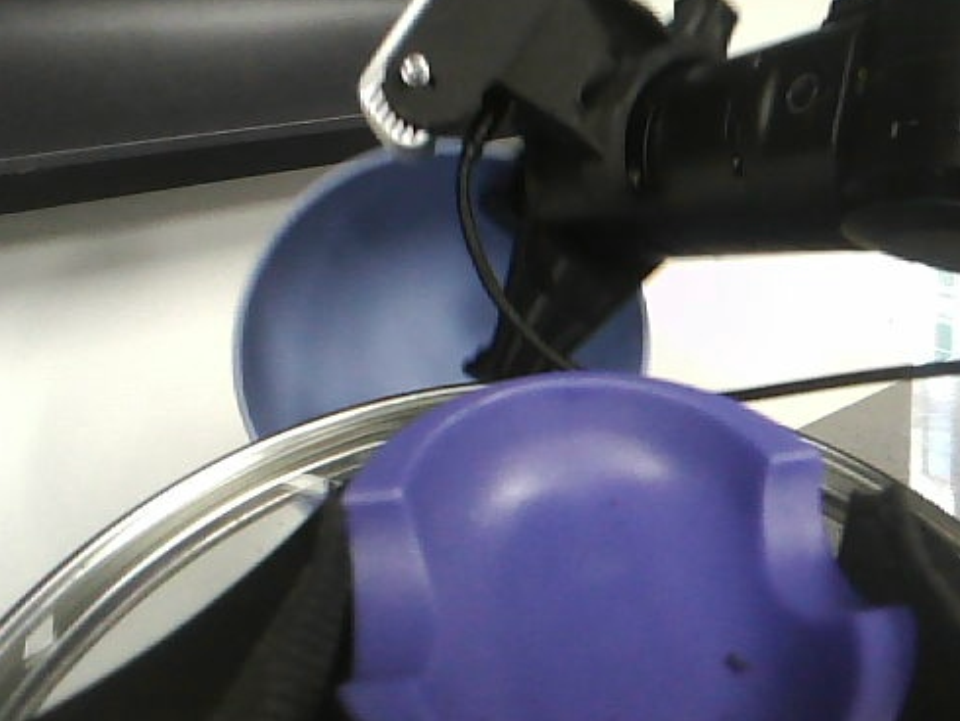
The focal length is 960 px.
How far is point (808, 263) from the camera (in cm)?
81.1
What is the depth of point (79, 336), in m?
0.480
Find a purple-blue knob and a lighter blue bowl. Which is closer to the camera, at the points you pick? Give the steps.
Purple-blue knob: at (622, 592), depth ≈ 10.9 cm
Lighter blue bowl: at (369, 298), depth ≈ 34.5 cm
Comparison: 10.9 < 34.5
Closer: purple-blue knob
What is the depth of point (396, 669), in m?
0.093
